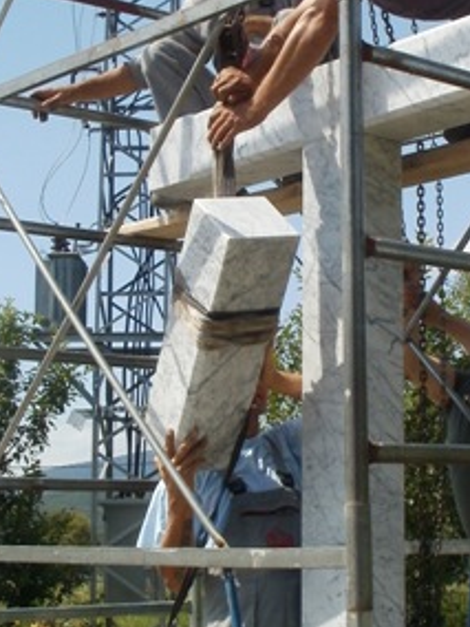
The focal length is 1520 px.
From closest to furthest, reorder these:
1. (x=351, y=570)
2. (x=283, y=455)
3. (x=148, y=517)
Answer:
(x=351, y=570) < (x=283, y=455) < (x=148, y=517)

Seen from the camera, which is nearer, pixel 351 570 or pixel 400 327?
pixel 351 570

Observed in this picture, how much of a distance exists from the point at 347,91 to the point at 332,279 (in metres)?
0.96

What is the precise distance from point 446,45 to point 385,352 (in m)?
0.91

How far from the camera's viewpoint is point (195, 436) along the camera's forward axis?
4.28 metres

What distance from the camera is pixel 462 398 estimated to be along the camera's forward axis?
5.25 meters

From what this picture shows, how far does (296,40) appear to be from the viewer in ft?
13.0

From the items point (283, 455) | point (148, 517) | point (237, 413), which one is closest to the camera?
point (237, 413)

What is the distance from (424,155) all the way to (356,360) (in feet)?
5.23

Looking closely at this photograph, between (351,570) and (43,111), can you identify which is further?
(43,111)

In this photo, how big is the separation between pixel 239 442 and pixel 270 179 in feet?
3.39

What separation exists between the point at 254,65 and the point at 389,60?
98 cm

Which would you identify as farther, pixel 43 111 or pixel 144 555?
pixel 43 111

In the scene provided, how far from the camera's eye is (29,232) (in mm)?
5407

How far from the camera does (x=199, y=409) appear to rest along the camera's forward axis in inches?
166

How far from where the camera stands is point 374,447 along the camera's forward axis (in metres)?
3.43

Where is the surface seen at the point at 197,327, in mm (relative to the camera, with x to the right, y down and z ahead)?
(-99, 38, 4081)

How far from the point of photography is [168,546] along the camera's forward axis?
4.59m

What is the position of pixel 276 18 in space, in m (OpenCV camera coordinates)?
(0.13, -0.92, 4.73)

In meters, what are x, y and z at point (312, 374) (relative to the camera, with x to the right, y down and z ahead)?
(0.22, 0.17, 4.36)

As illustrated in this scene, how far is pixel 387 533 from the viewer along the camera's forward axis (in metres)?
4.28

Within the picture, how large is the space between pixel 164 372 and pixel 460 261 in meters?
1.03

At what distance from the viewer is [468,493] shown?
5.10m
